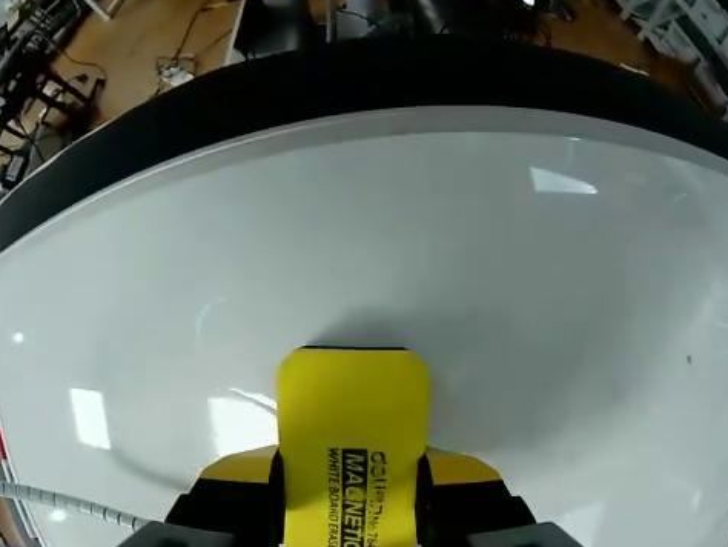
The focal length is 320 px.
Question: How much distance lies between the yellow eraser seen at <350, 441> and the surface at <564, 208>, point to point? A rough figure will do.
Answer: 13 cm.

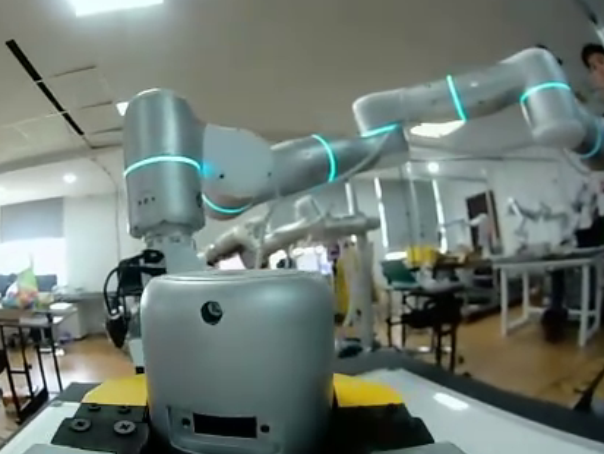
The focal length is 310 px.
Question: How much distance lies between the inspection probe seen at <237, 423> and the surface at <48, 308>, point to point? A rough figure will do.
Answer: 230 cm.

